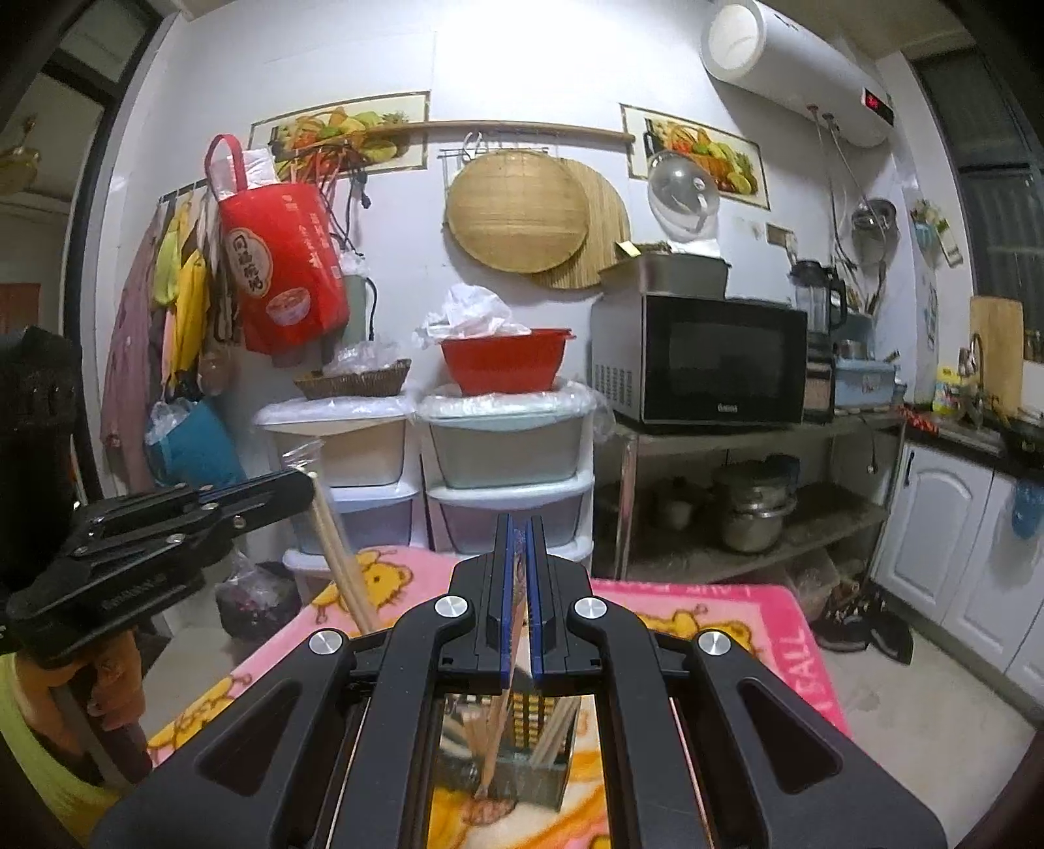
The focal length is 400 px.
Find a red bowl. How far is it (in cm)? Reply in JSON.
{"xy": [487, 364], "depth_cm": 76.7}
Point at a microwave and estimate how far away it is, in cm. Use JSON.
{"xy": [672, 360], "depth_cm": 74.4}
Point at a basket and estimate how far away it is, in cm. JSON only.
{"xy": [382, 381], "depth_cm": 78.1}
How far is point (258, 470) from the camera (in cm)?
101.9
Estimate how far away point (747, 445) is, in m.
0.788
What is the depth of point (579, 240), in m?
0.988
